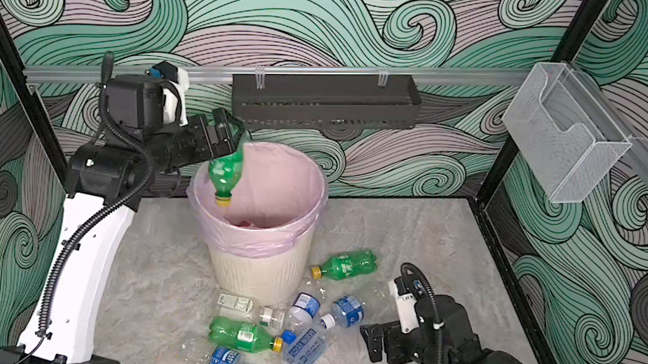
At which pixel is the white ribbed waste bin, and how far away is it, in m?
(272, 278), 0.912 m
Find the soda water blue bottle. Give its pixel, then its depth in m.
(306, 349), 0.881 m
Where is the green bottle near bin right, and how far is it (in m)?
(361, 263), 1.027 m
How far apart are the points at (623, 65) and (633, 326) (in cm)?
48.5
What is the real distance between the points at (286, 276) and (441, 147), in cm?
58.7
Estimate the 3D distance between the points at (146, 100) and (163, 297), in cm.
61.2
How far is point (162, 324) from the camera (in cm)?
98.8
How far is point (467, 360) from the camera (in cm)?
59.4
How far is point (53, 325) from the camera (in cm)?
44.4
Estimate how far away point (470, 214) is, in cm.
119.9
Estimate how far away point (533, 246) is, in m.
1.060
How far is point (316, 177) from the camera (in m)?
0.886
